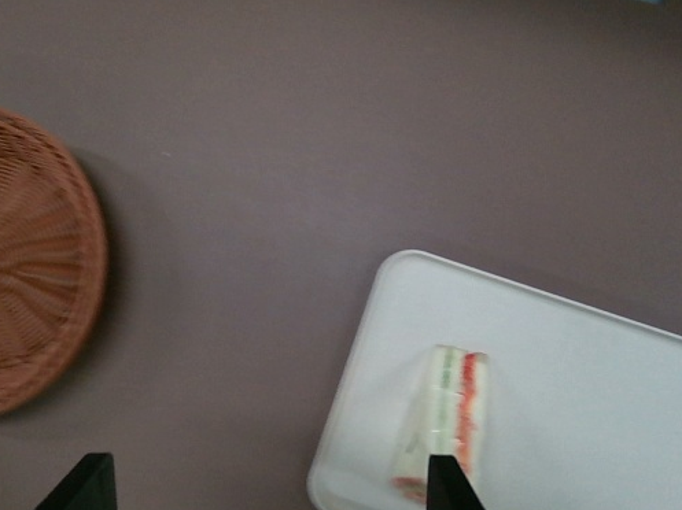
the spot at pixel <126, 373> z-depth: 508 millimetres
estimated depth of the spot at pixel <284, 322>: 511 millimetres
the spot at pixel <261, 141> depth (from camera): 530 millimetres
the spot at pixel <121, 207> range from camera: 525 millimetres
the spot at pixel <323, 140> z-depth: 529 millimetres
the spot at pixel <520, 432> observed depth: 494 millimetres
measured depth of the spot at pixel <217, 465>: 497 millimetres
